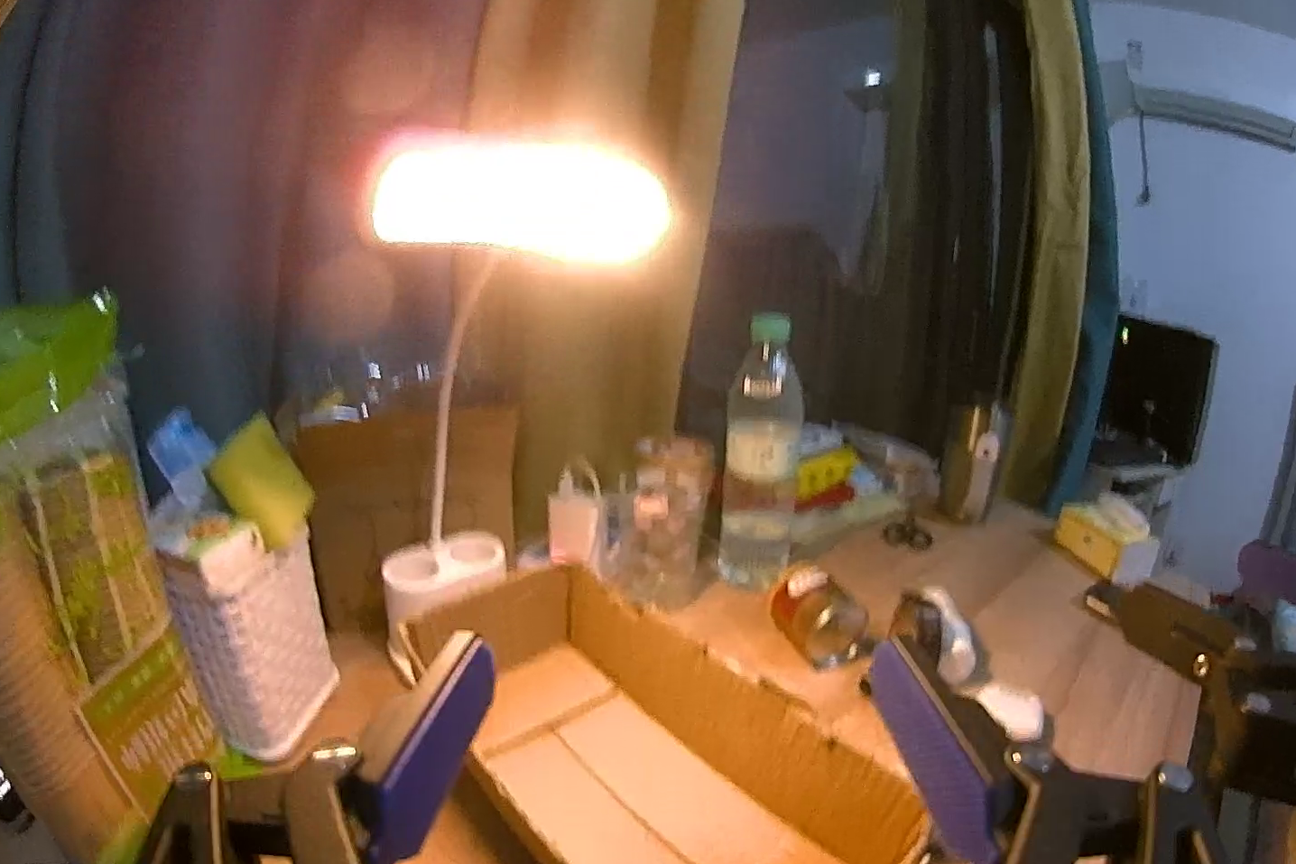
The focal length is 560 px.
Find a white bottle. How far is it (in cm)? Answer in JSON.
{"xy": [763, 404], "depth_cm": 43.3}
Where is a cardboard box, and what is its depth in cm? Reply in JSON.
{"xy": [728, 844], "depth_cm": 23.7}
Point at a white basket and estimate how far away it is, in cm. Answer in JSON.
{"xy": [257, 645], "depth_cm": 22.4}
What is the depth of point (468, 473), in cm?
37.8
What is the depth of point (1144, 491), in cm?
121.2
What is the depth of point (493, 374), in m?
0.480
